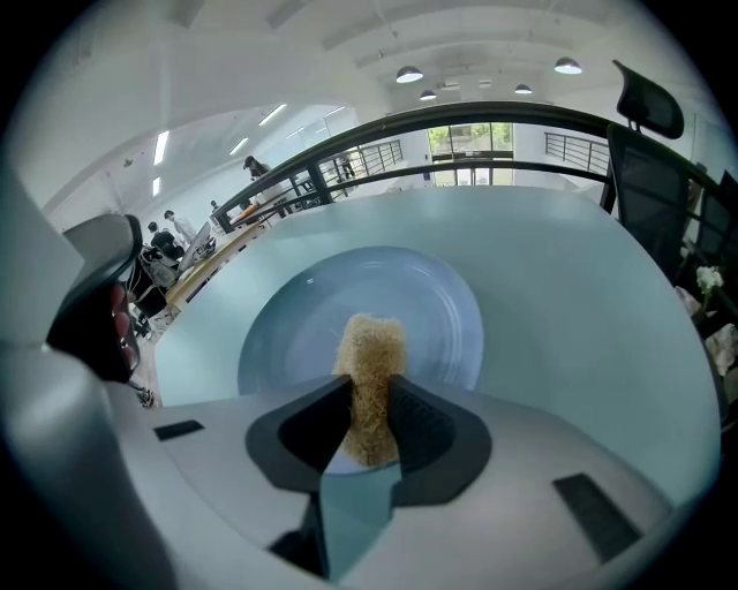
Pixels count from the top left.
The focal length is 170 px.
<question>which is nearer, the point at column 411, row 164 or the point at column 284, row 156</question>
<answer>The point at column 284, row 156 is nearer.</answer>
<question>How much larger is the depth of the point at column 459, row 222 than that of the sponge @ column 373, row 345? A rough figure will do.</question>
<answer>Roughly 20 cm.</answer>
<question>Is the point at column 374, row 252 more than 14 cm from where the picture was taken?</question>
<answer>yes</answer>
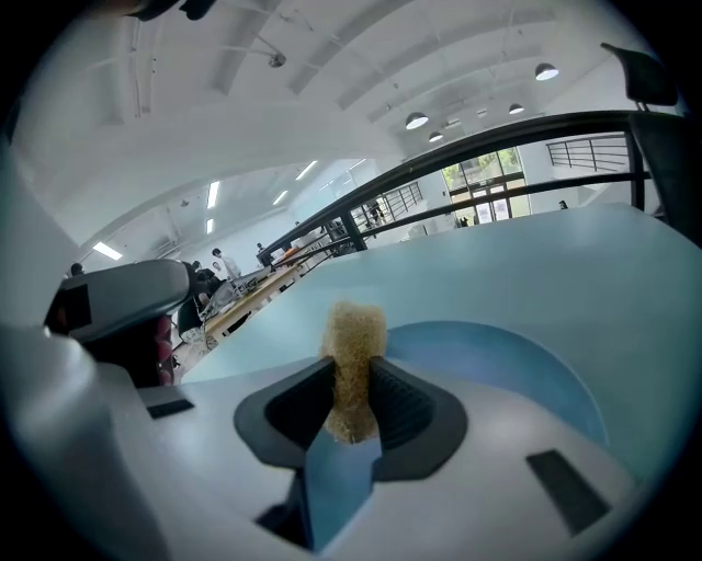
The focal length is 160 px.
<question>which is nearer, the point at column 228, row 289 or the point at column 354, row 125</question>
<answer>The point at column 228, row 289 is nearer.</answer>
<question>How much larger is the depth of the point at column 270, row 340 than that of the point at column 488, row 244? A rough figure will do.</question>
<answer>Roughly 6 cm.</answer>
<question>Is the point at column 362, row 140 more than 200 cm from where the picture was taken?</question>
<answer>yes</answer>
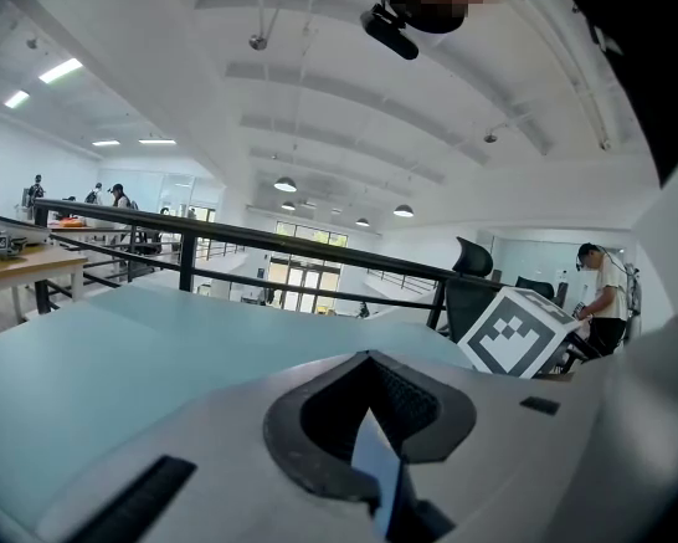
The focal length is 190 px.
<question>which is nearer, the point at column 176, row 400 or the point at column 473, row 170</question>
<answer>The point at column 176, row 400 is nearer.</answer>
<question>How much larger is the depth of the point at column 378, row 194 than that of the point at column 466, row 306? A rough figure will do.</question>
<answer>Roughly 557 cm.</answer>
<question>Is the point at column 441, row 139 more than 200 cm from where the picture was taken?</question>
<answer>yes</answer>
